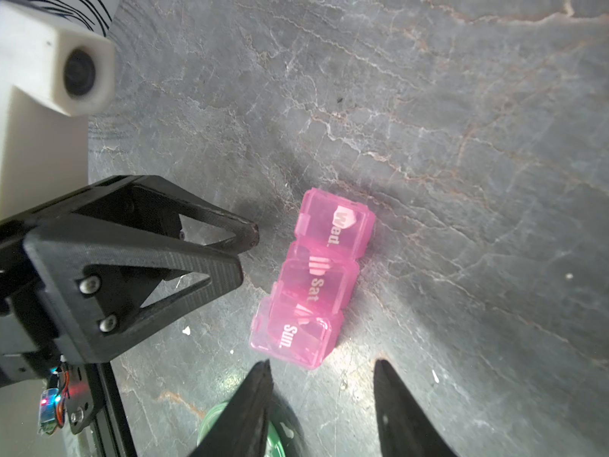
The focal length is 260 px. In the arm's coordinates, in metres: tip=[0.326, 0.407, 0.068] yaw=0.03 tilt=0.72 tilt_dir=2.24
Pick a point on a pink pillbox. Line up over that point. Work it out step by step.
Pink pillbox: pixel (314, 285)
Where the gripper would land: (369, 332)
Offset right in the picture ≈ -0.024 m
Offset up in the picture ≈ 0.026 m
Picture right, in the arm's axes = (cos(yaw), sin(yaw)) = (cos(0.03), sin(0.03)) = (1.000, 0.030)
Picture up, in the arm's axes = (-sin(yaw), cos(yaw)) = (-0.030, 1.000)
Move = offset right * picture right + offset up * picture up = -0.024 * (1.000, 0.030) + 0.026 * (-0.030, 1.000) = (-0.025, 0.025) m
Goal = tip + move = (0.326, 0.407) + (-0.025, 0.025) = (0.301, 0.432) m
Length of the move = sqrt((-0.025)^2 + 0.025^2) = 0.035 m
Lined up before the move (within 0.02 m)? 0.035 >= 0.02, so no
